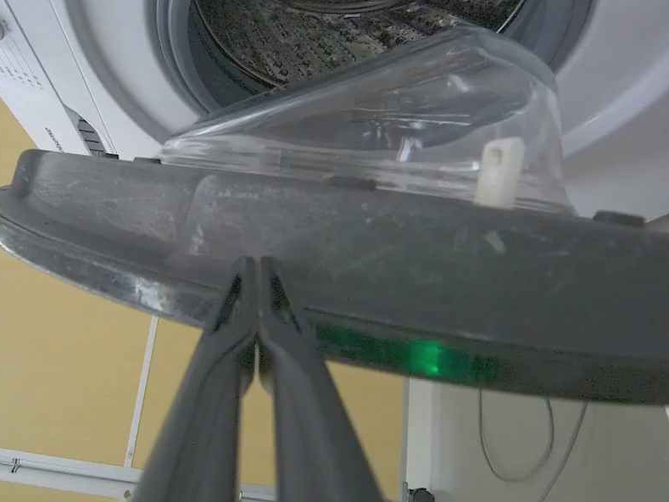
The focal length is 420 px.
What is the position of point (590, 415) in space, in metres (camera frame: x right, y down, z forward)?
(0.380, 0.248, 0.704)

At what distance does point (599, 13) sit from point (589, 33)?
0.018 m

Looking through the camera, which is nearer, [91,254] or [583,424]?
[91,254]

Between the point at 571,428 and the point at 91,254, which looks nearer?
the point at 91,254

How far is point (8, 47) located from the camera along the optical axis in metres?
0.328

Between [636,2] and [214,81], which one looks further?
[214,81]

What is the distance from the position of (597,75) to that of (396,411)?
0.982 m

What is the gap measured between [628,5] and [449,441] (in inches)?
39.04

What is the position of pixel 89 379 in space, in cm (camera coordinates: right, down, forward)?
(-58.8, 31.4, 92.7)

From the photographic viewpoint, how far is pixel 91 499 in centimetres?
86.0

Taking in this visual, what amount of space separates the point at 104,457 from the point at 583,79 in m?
1.093

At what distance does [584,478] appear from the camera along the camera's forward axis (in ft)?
2.291

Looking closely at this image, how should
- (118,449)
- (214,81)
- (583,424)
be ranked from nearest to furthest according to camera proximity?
1. (214,81)
2. (583,424)
3. (118,449)

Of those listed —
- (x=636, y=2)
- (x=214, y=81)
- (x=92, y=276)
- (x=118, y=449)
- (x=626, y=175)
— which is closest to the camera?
(x=92, y=276)

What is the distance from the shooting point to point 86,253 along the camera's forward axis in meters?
0.135

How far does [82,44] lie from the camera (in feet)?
1.065

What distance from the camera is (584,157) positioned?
1.577ft

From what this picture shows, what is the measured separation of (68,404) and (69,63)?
2.847ft

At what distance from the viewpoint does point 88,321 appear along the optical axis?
960mm

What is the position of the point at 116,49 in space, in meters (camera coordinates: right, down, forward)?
(-0.195, -0.184, 0.346)

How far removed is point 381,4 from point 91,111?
47.2 centimetres

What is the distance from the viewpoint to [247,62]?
482 mm

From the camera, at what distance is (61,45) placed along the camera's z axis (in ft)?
1.060
